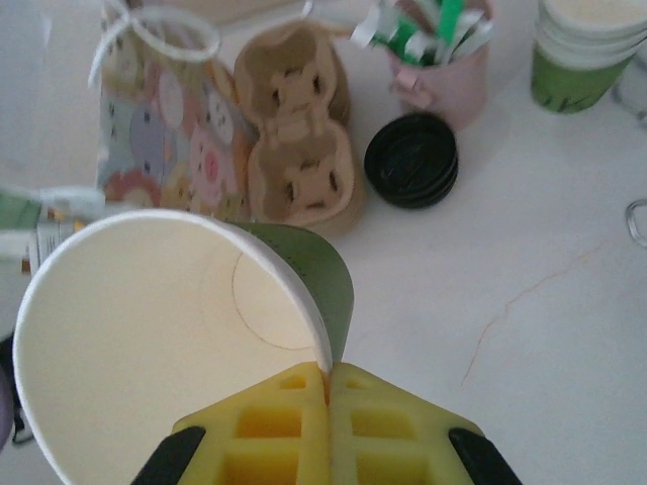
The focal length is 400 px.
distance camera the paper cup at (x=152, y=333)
14.1cm
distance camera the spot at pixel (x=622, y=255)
35.2cm
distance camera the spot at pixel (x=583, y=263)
36.1cm
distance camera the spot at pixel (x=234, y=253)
16.7cm
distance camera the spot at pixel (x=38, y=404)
10.7cm
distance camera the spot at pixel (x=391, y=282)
41.4cm
